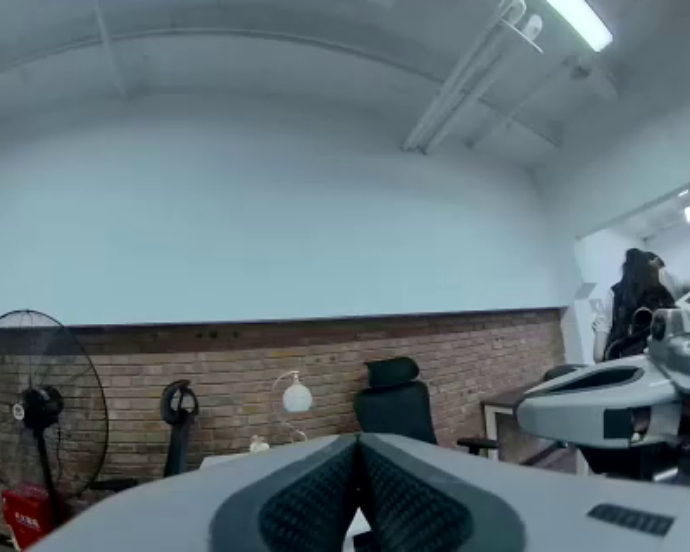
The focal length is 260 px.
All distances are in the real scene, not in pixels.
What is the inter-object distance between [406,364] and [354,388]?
340mm

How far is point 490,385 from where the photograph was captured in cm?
175.3

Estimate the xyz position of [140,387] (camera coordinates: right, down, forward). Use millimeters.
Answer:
(-1081, 549, 1087)

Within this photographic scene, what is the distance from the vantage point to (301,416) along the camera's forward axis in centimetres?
129.1

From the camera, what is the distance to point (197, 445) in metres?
1.073

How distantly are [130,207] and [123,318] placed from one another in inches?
24.32

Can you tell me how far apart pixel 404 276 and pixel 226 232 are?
3.555 ft

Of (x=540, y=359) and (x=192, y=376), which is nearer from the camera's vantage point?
(x=192, y=376)

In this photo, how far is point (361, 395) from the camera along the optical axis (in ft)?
4.089

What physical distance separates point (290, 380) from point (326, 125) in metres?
1.781

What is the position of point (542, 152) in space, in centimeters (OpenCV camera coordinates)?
(226.1, -151.1, 246.9)

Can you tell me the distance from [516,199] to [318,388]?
266.2 centimetres

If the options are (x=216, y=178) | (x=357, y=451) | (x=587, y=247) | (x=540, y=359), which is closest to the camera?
(x=357, y=451)

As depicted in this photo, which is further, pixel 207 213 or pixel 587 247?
pixel 587 247

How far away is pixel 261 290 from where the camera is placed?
4.334 feet

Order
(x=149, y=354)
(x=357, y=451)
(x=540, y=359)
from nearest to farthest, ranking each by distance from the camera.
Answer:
(x=357, y=451)
(x=149, y=354)
(x=540, y=359)

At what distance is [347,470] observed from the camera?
0.282 ft

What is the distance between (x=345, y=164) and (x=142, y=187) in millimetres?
1284

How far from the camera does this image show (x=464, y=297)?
68.77 inches

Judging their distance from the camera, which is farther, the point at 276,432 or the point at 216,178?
the point at 216,178

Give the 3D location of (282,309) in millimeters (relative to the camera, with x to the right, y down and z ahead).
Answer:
(-329, 172, 1322)

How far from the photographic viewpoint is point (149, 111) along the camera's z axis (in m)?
1.435

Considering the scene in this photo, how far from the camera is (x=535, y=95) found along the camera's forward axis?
1.822m
